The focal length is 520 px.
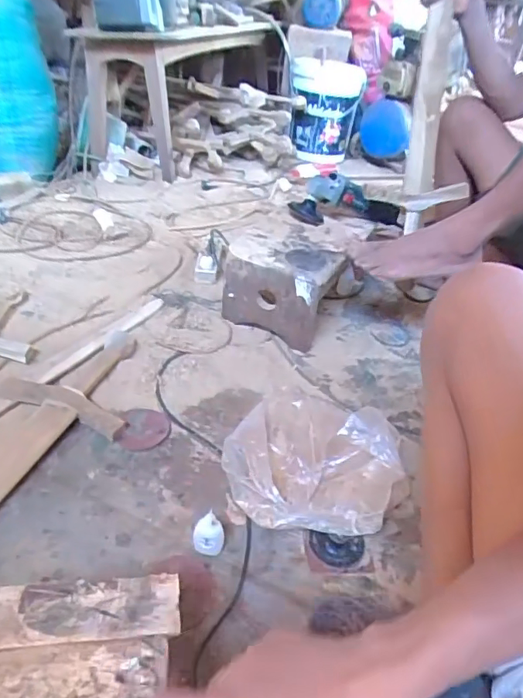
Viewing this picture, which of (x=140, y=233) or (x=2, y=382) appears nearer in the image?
(x=2, y=382)

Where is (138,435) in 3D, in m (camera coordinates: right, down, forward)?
(-0.219, 0.153, 0.915)

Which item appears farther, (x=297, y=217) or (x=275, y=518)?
(x=297, y=217)

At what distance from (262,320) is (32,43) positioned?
48.26 inches

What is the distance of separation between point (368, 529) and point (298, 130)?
1.724 meters

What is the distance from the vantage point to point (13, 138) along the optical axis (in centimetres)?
169.5

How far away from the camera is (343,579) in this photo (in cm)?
75.1

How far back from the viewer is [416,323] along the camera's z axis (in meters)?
1.262

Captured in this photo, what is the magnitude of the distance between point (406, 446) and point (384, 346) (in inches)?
12.03

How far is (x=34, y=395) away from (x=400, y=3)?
2.002 metres

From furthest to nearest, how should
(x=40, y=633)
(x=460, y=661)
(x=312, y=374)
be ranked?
(x=312, y=374), (x=40, y=633), (x=460, y=661)

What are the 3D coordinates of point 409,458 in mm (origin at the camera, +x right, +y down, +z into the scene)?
(275, 203, 957)

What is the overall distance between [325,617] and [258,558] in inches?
5.44

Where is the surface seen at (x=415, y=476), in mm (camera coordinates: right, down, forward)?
(274, 226, 916)

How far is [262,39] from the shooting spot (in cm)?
213.0

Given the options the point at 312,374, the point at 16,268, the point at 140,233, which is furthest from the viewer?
the point at 140,233

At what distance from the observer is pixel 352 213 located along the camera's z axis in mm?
1236

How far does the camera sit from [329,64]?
6.615 feet

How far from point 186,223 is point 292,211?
1.548 feet

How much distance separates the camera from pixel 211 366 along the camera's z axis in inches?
41.68

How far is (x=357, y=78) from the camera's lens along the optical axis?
2.105 metres

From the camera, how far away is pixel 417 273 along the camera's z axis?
963 millimetres

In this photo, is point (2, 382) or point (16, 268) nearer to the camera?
point (2, 382)
